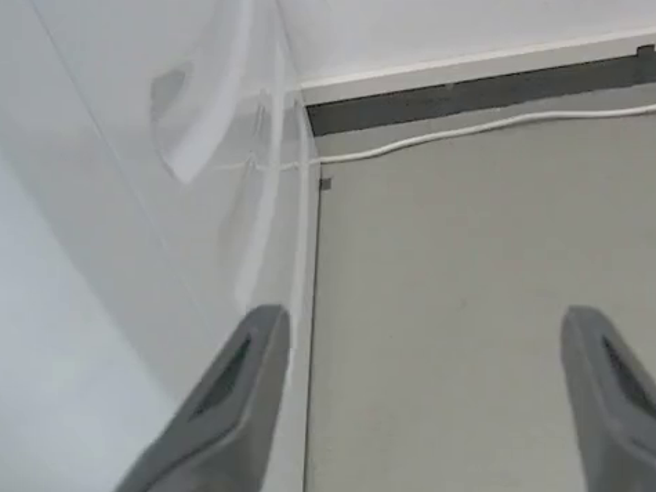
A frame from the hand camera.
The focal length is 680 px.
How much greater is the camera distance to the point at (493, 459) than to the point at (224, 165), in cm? 6.6
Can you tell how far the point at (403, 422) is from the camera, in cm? 53.5
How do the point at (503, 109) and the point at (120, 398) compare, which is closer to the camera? point at (120, 398)
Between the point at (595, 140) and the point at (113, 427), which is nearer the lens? point at (113, 427)
